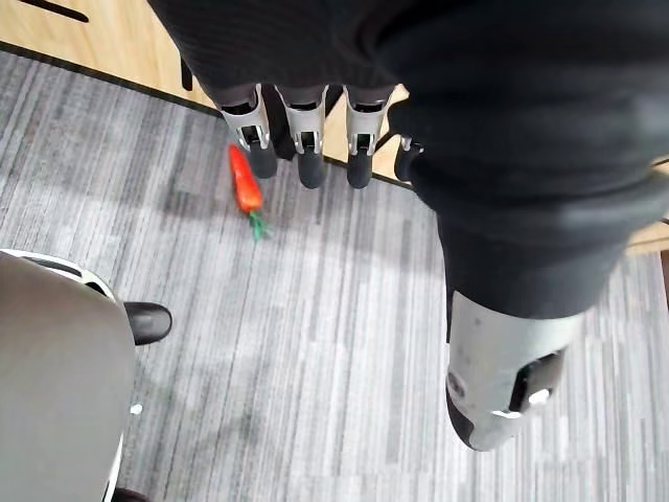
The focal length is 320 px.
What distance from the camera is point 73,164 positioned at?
579 mm

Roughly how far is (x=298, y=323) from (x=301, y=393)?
14.7cm

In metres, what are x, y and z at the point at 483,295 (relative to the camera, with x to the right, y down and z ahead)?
(0.035, 0.009, 0.078)

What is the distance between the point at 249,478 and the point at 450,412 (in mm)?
653

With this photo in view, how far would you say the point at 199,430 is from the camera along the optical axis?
587 mm

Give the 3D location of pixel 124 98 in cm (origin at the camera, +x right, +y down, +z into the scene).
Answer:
(-43.8, -32.4, 63.4)

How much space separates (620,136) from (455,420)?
99mm

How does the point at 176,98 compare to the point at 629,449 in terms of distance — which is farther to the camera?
the point at 629,449

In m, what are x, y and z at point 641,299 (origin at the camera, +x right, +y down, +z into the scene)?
(1.233, 0.161, 1.306)

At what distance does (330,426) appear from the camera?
69.4cm

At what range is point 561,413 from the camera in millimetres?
990

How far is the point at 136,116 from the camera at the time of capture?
0.638 m

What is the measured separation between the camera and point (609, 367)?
1.128 metres

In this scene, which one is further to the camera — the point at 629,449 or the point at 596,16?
the point at 629,449

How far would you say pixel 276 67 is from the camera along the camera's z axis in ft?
0.286

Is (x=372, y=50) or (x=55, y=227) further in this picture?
(x=55, y=227)

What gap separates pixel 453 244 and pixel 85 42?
27.60 inches

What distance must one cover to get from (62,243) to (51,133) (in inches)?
8.15

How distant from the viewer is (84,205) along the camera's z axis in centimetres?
57.3

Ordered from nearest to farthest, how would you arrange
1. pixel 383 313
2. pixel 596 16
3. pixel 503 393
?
pixel 596 16 → pixel 503 393 → pixel 383 313

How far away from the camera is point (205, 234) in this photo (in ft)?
2.139

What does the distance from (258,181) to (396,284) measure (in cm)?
42.8

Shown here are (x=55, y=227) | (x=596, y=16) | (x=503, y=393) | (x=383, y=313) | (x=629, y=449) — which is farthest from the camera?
(x=629, y=449)
